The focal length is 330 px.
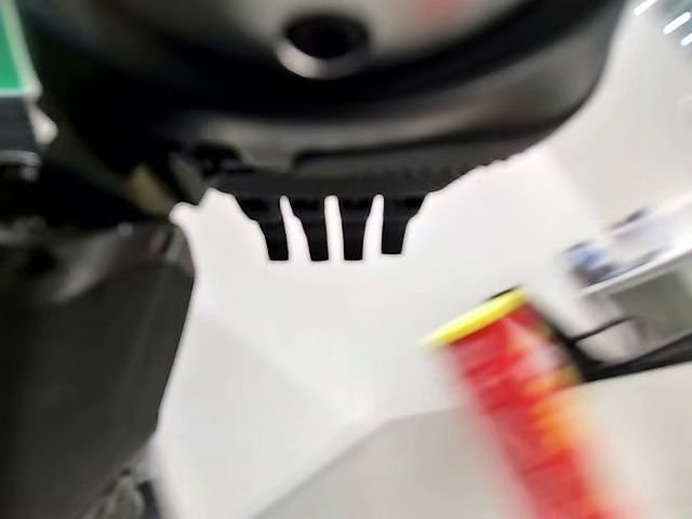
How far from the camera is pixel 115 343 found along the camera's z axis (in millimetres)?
62

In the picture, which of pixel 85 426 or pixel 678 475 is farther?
pixel 678 475

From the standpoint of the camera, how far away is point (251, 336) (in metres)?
0.740

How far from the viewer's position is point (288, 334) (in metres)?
0.780

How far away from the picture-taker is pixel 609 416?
1.268 feet

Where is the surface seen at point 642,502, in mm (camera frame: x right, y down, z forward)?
(231, 179, 246)

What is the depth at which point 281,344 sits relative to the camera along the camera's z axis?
77.1cm

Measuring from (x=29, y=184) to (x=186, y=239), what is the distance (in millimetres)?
26

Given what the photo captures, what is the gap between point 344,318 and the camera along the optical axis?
855mm

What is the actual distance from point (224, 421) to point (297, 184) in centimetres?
74.3

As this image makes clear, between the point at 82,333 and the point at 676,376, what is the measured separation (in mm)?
550

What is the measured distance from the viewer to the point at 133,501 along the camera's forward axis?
9.0 centimetres

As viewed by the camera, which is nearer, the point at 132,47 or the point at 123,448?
the point at 132,47

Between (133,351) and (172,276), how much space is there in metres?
0.017

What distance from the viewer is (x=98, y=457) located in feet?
0.225

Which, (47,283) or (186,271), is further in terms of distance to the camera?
(186,271)

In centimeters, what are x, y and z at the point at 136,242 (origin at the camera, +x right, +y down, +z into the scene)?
(-3.8, -0.5, 6.0)
